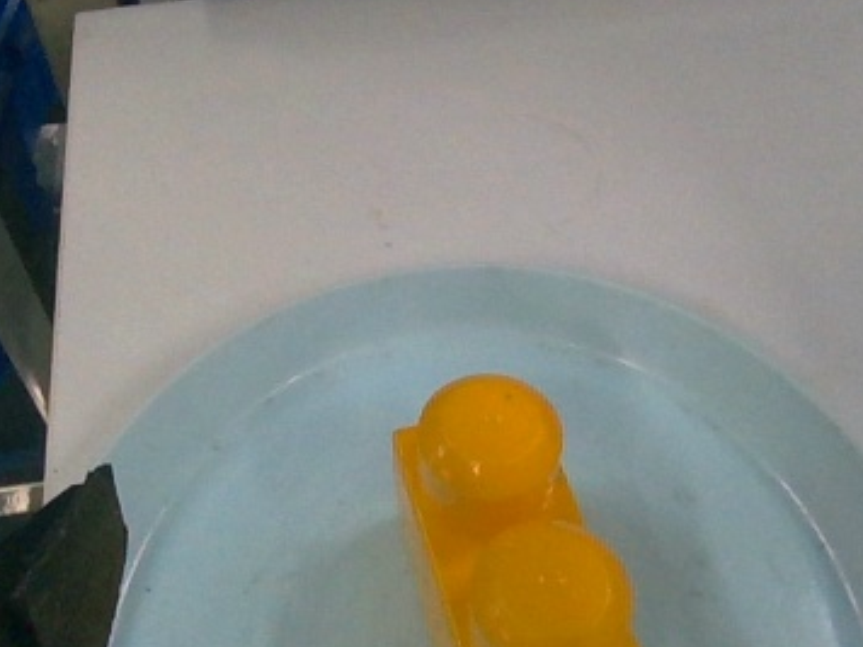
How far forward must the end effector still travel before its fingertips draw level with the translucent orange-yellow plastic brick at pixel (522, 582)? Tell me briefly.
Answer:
Close to 3.4 centimetres.
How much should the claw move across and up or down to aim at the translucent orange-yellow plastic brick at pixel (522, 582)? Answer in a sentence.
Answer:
Move 0.6 centimetres right and 4.4 centimetres down.
